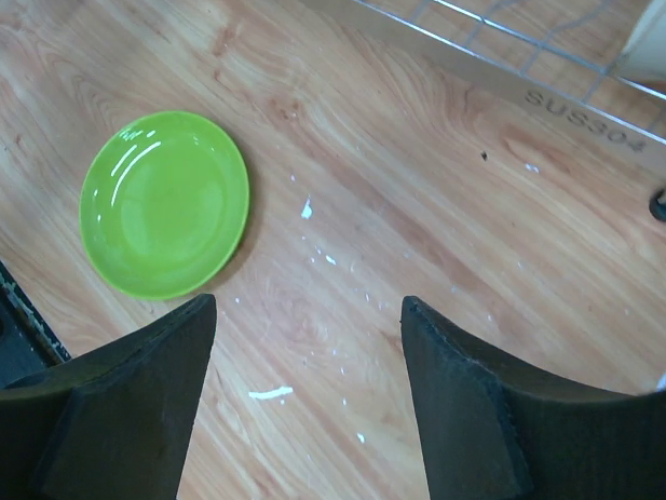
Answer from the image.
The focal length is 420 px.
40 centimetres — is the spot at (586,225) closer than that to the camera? Yes.
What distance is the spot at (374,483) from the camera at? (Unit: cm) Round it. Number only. 28
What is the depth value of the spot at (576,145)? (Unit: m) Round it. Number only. 0.28
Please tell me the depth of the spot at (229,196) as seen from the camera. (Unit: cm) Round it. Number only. 32
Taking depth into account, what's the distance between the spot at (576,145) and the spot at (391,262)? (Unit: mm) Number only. 147
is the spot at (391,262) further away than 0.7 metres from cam No.
